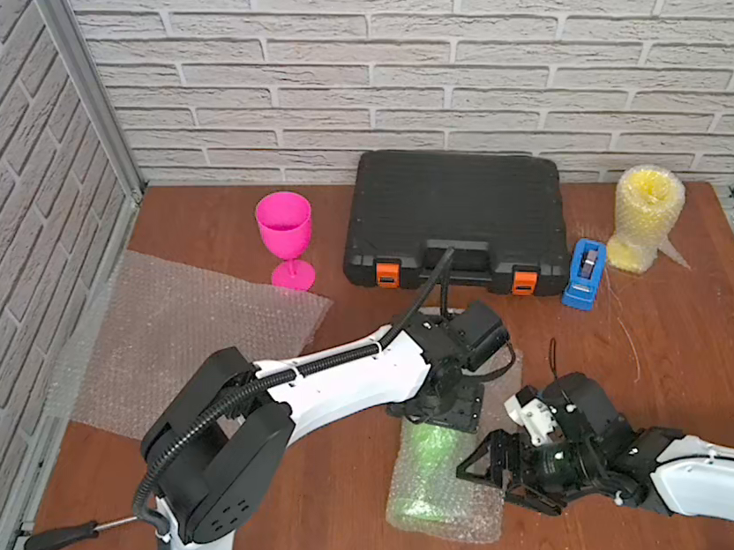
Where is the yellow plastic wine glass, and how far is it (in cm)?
(651, 198), 101.2 cm
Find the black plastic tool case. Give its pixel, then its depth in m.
(499, 224), 1.073 m
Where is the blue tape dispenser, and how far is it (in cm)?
(589, 258), 105.4 cm
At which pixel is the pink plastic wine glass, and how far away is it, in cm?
(281, 215), 99.1 cm
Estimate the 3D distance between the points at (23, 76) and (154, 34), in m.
0.21
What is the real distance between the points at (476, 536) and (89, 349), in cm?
65.3
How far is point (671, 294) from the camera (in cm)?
108.3
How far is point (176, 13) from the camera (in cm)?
99.4
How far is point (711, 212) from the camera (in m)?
1.21
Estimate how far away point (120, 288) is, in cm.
107.9
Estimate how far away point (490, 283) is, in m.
1.04
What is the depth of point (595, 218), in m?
1.19
